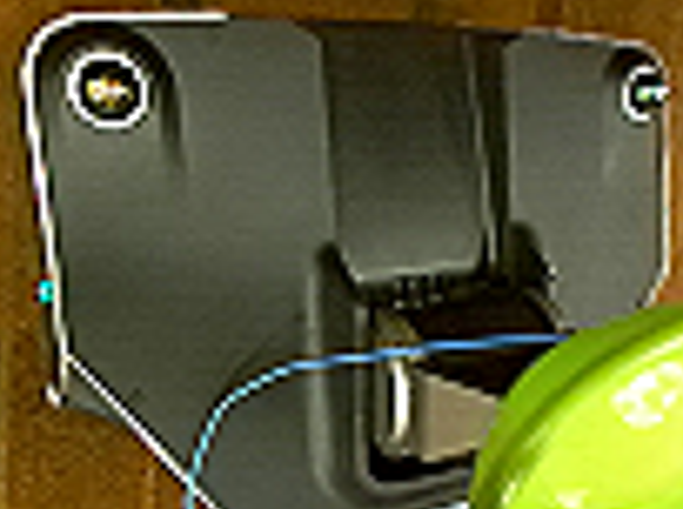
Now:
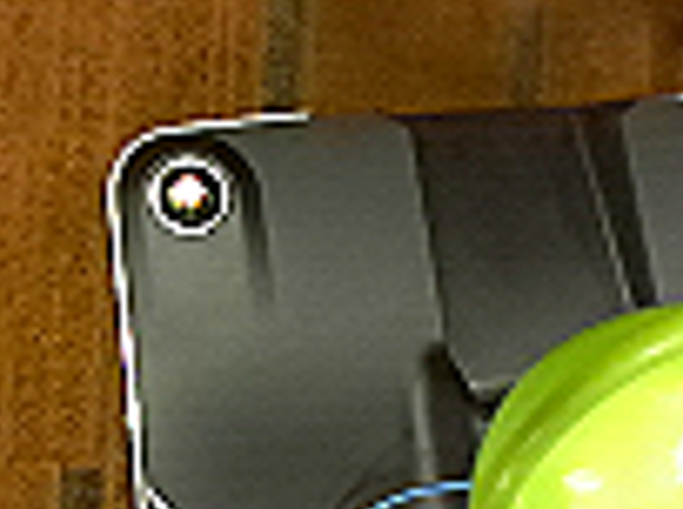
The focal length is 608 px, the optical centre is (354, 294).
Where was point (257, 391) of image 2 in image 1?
[170, 276]
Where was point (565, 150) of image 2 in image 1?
[454, 72]
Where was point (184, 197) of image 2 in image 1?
[103, 90]
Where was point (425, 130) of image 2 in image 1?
[333, 42]
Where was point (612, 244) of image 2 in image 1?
[484, 164]
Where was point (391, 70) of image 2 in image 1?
out of view
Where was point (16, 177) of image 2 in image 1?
out of view
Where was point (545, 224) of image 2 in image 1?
[429, 140]
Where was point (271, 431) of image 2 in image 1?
[181, 311]
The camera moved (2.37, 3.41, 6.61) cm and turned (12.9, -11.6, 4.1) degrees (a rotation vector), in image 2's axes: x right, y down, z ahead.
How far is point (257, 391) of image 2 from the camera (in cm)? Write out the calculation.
In image 1: (170, 276)
Lens distortion: small
With the camera's turn undone = (170, 276) rotated by (-12.9, 11.6, -4.1) degrees = (300, 421)
Parallax in x = 300 - 257 = 43 px
Pixels from centre = 300 - 354 = -54 px
Depth = (focal length * move right - pixels from centre * move ahead) / parallax = (608 * 2.37 - (-54) * 6.61) / 43 = (1440.96 - (-356.94)) / 43 = 1797.9 / 43 = 41.8 cm
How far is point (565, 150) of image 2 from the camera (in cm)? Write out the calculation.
In image 1: (454, 72)
Lens distortion: small
With the camera's turn undone = (454, 72) rotated by (-12.9, 11.6, -4.1) degrees = (566, 200)
Parallax in y = 200 - 150 = 50 px
Pixels from centre = 200 - 294 = -94 px
Depth = (focal length * move down - pixels from centre * move ahead) / parallax = (608 * 3.41 - (-94) * 6.61) / 50 = (2073.28 - (-621.34)) / 50 = 2694.62 / 50 = 53.9 cm
